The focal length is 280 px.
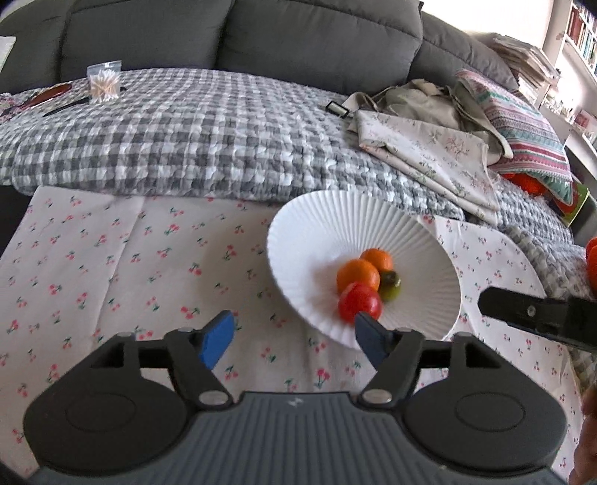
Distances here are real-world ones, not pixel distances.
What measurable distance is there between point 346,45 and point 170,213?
26.91 inches

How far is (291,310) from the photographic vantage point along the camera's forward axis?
24.9 cm

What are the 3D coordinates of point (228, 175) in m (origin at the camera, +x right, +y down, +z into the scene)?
(-0.081, -0.091, 0.325)

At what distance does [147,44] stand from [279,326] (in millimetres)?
832

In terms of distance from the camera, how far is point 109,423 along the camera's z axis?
43 millimetres

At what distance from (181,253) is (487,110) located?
74.1 cm

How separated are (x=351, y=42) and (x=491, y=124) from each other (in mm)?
440

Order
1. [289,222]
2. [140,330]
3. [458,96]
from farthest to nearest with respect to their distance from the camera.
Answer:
[458,96]
[289,222]
[140,330]

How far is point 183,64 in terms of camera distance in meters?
0.607

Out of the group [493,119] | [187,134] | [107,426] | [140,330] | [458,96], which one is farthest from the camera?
[458,96]

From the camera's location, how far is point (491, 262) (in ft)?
1.169

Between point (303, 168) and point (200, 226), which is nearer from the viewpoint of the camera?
point (200, 226)

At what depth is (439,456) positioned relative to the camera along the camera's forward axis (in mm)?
38

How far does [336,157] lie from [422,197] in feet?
0.481

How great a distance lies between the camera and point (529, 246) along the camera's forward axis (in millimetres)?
366

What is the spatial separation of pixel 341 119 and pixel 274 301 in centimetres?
41.5

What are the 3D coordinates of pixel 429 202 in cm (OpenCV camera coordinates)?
(20.8, -7.4, 38.8)

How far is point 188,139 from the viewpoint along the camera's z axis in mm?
320

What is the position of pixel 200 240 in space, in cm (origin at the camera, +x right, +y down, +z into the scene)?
(-10.0, -1.0, 28.6)

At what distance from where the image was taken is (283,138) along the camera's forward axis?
36.3cm

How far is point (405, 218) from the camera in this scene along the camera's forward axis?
1.082ft

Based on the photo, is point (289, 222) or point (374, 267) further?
point (289, 222)
